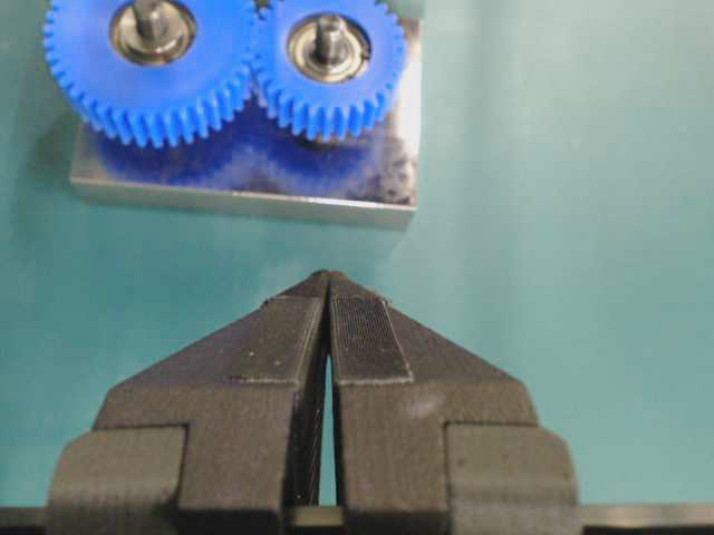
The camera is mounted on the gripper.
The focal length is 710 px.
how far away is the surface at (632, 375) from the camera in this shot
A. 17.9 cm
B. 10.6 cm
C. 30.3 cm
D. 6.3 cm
C. 30.3 cm

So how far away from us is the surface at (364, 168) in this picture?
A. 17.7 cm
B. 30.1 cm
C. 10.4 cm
B. 30.1 cm

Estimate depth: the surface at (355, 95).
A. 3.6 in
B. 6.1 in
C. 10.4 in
C. 10.4 in

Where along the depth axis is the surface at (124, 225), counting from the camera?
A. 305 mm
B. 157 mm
A. 305 mm

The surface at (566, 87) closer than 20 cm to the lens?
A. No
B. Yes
A. No

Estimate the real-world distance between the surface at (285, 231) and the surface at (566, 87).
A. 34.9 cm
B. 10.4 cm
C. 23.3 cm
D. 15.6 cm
D. 15.6 cm

